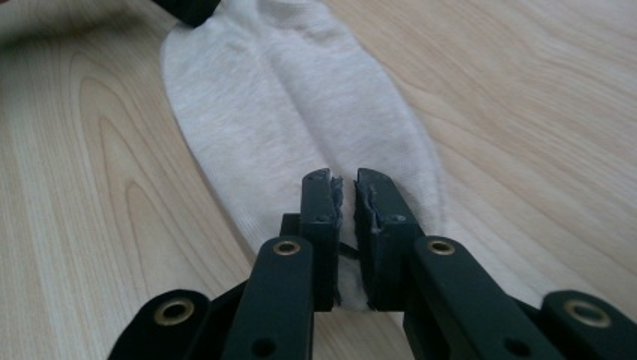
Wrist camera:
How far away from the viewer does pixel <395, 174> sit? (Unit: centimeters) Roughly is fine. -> 10 centimeters
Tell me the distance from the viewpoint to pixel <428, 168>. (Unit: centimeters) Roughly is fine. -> 10 centimeters
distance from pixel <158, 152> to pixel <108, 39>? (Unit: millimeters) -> 106 millimeters
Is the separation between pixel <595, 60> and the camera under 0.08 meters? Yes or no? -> no
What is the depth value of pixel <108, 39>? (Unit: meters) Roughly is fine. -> 0.20 meters
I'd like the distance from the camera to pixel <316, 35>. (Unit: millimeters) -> 163 millimeters
